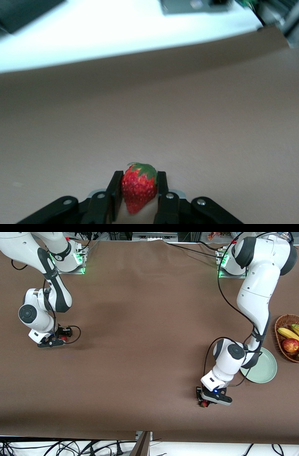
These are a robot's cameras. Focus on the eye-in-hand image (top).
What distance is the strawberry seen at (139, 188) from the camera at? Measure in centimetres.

14 centimetres

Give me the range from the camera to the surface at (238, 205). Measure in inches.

6 inches

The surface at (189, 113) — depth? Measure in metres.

0.21 metres

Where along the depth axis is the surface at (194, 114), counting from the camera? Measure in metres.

0.21 metres

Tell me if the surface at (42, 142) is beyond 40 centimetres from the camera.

no

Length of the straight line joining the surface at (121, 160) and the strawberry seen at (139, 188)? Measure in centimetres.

4 centimetres

